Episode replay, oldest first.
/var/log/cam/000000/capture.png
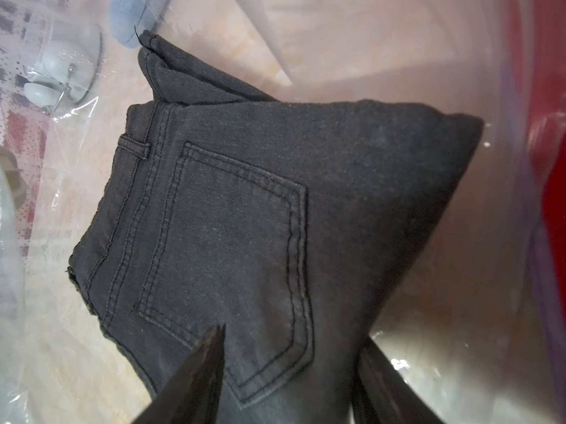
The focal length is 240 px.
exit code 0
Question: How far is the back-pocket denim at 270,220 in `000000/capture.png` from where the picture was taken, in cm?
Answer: 12.3

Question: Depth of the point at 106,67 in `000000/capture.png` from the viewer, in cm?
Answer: 32.3

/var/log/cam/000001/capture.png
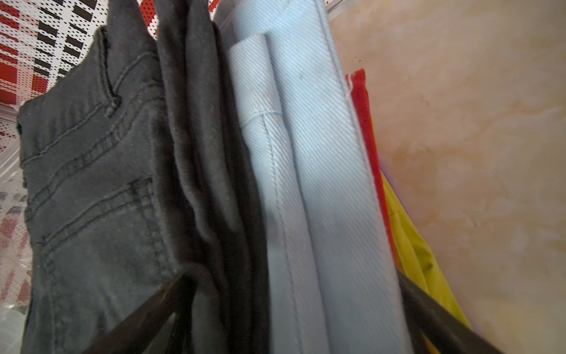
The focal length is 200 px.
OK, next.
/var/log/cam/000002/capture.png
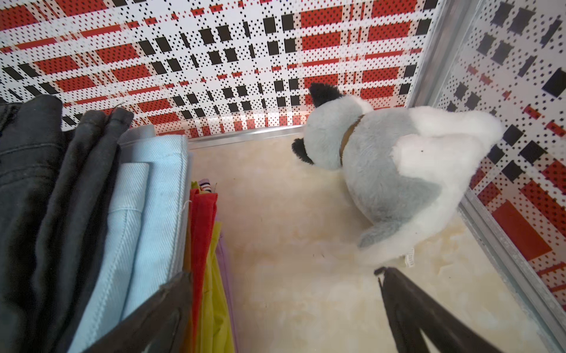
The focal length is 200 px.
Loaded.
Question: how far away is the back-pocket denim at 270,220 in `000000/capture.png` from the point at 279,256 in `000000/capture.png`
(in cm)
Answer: 1.8

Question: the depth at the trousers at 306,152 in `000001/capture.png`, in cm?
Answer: 8.3

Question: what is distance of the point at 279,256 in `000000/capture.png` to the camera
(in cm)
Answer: 11.9

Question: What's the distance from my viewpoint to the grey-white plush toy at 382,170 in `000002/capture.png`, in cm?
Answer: 20.4

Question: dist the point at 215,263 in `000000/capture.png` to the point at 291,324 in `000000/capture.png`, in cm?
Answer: 5.9

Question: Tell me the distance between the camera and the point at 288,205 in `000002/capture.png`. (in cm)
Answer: 31.0

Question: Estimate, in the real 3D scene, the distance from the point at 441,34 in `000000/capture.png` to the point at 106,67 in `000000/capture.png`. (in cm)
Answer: 39.7

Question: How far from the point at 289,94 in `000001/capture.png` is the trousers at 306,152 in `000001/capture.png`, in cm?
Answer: 2.6

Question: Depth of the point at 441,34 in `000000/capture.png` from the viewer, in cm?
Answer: 11.8

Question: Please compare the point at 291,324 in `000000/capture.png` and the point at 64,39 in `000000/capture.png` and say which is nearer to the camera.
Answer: point at 291,324 in `000000/capture.png`

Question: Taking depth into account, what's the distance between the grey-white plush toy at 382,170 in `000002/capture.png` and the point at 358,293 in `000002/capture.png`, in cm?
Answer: 13.3

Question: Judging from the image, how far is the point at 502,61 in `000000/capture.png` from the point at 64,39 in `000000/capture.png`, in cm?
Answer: 45.9

